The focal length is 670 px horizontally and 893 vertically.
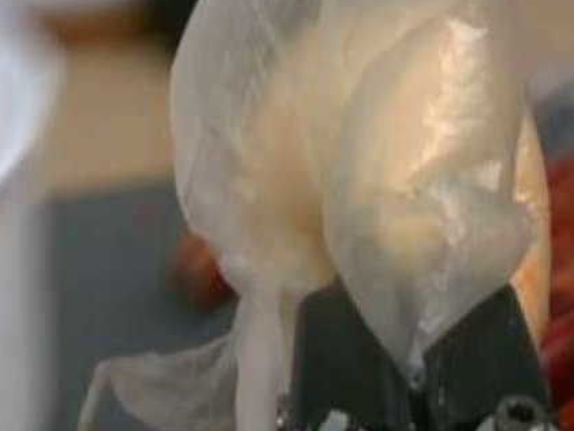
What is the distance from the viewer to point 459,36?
0.123m

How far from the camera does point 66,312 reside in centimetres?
30.2

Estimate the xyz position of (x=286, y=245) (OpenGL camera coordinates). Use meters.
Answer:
(0.000, -0.005, -0.136)

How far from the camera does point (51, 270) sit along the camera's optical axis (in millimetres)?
327

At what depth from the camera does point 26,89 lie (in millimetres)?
225

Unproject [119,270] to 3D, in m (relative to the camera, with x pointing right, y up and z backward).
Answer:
(-0.080, -0.020, -0.326)

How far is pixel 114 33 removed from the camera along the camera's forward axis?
1.826ft

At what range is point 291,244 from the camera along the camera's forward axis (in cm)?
13.5

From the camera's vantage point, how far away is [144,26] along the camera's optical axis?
22.06 inches

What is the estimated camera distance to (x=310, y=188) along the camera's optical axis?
5.13 inches

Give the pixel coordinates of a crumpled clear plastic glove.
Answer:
[354, 90]
